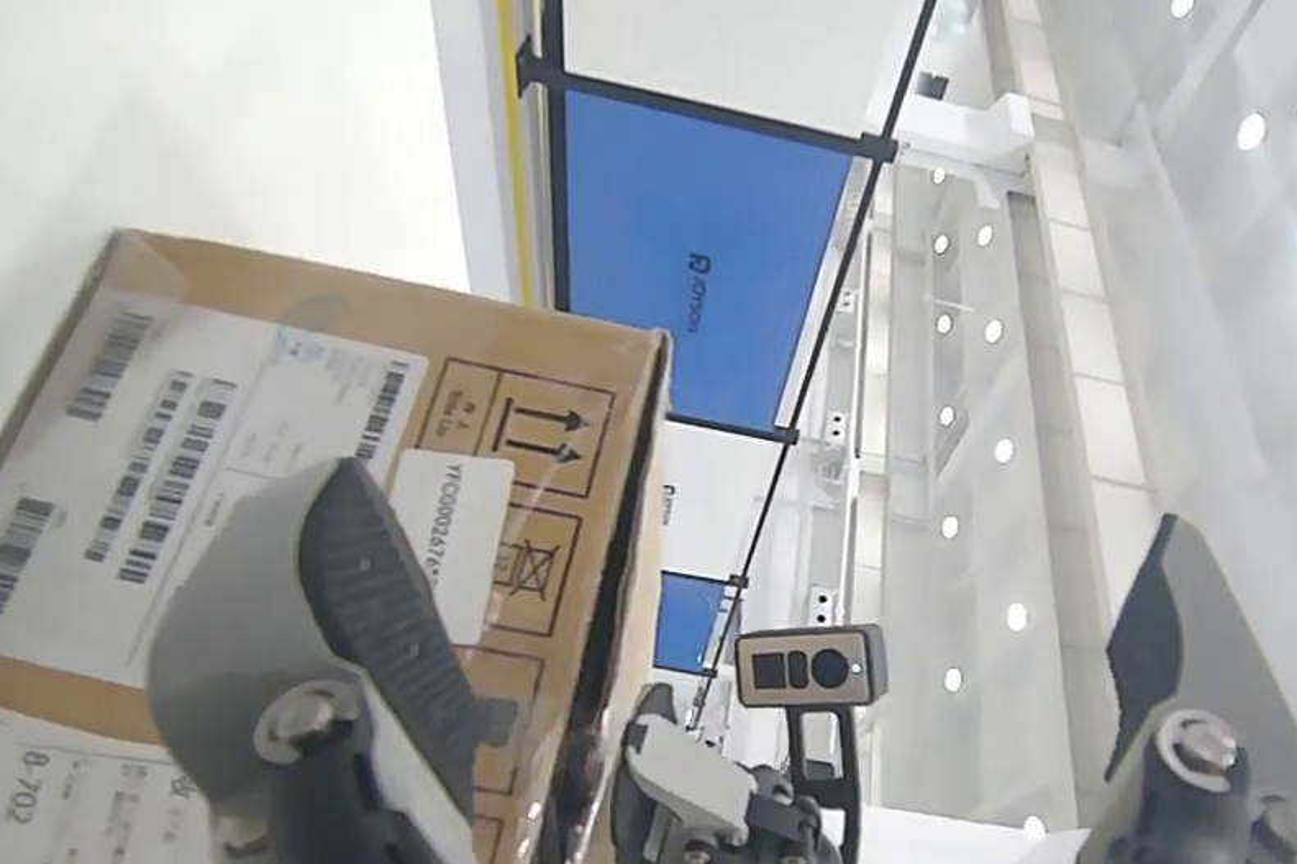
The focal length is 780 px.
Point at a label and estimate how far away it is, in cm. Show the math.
Location: (168, 410)
Edge pixels: (86, 676), (271, 323)
Size in the image = sqrt((271 - 86)^2 + (676 - 323)^2) = 399 px
Actual size ≈ 10.5 cm
Depth = focal length * actual size / size in the image = 780 * 10.5 / 399 = 20.5 cm
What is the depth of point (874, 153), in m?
2.41
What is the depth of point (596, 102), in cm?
242.5
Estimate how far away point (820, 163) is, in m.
2.49
